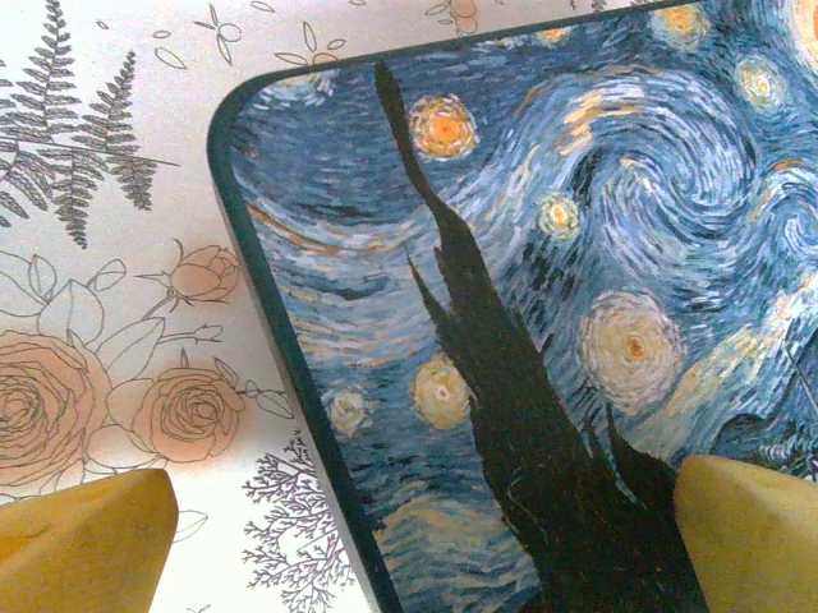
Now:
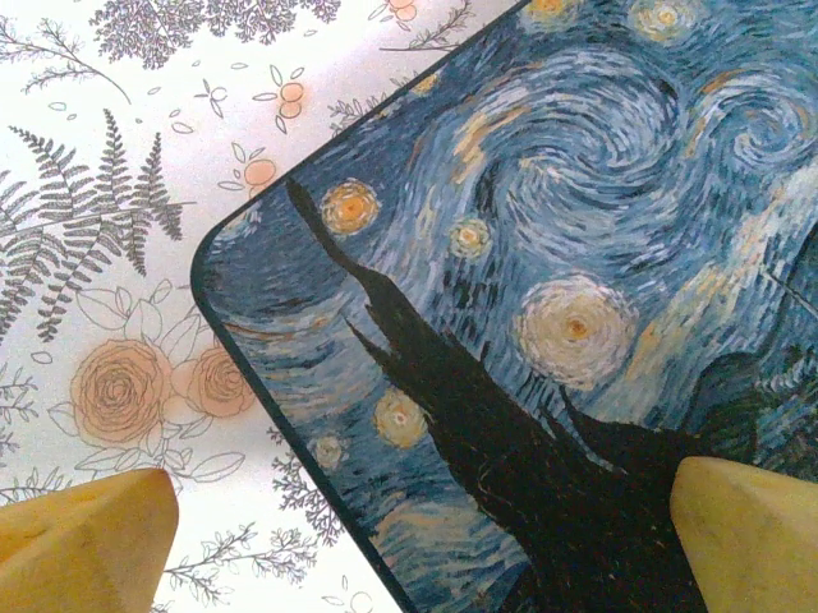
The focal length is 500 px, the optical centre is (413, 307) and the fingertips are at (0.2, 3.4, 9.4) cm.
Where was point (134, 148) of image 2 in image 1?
[93, 59]
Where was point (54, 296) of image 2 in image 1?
out of view
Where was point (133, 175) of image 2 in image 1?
[83, 99]
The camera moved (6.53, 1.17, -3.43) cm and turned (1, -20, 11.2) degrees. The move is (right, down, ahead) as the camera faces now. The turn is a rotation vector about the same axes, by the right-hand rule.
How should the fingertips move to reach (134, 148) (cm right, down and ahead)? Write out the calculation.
In image 1: (93, 59)
Lens distortion: small
Without the rotation = (93, 59) rotated by (-1, 20, -11.2) degrees = (269, 146)
Disparity in x = 269 - 134 = 135 px
Pixels from centre = 269 - 413 = -144 px
Depth = (focal length · move right - pixels from centre · move ahead) / disparity = (500 · 6.53 - (-144) · (-3.43)) / 135 = (3265 - 493.92) / 135 = 2771.08 / 135 = 20.5 cm
Right of the camera ≈ -11.6 cm
Down from the camera ≈ -6.6 cm
Offset = (right, down, depth) - fingertips = (-11.6, -6.6, 20.5) - (0.2, 3.4, 9.4) = (-11.8, -10.0, 11.1) cm
Between the fingers? no
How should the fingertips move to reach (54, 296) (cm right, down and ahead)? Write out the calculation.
In image 1: out of view, so can't triangulate
Depth by eye ≈ 19.7 cm
Right of the camera ≈ -14.4 cm
Down from the camera ≈ -0.4 cm
Offset = (right, down, depth) - fingertips = (-14.4, -0.4, 19.7) - (0.2, 3.4, 9.4) = (-14.6, -3.8, 10.3) cm
Between the fingers? no
